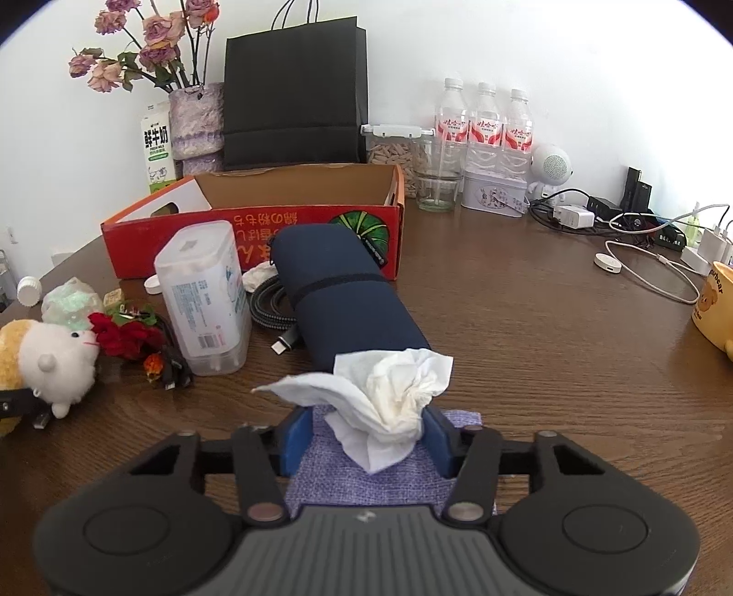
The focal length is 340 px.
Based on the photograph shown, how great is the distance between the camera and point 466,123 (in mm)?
500

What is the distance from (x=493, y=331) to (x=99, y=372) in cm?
30.7

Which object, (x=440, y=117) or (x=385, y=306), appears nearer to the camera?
(x=385, y=306)

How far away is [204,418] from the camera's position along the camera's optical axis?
0.585 feet

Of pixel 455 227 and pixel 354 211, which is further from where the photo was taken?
pixel 455 227

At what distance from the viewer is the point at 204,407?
185 millimetres

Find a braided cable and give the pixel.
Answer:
[270, 312]

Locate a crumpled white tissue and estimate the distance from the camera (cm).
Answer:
(390, 394), 13.8 cm

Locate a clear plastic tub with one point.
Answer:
[206, 298]

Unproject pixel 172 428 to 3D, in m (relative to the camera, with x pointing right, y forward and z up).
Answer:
(-0.114, 0.170, -0.057)

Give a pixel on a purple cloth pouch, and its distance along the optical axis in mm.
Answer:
(362, 477), 146 mm

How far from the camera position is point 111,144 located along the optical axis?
62.1cm

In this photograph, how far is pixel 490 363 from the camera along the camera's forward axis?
0.22m

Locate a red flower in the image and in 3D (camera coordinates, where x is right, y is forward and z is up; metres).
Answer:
(124, 337), at (-0.167, 0.190, -0.004)

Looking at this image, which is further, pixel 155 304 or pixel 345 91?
pixel 345 91

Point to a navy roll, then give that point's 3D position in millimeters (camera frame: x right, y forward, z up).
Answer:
(339, 298), at (-16, 195, 19)

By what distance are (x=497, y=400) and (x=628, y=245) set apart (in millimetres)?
479

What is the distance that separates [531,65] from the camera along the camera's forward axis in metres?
0.44

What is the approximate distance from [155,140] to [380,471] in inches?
29.65

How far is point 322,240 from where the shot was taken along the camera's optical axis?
22.9 centimetres

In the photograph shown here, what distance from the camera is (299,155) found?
524 mm

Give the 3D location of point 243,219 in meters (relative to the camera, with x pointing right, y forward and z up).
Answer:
(-0.109, 0.272, 0.097)

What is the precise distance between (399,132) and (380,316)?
416 millimetres
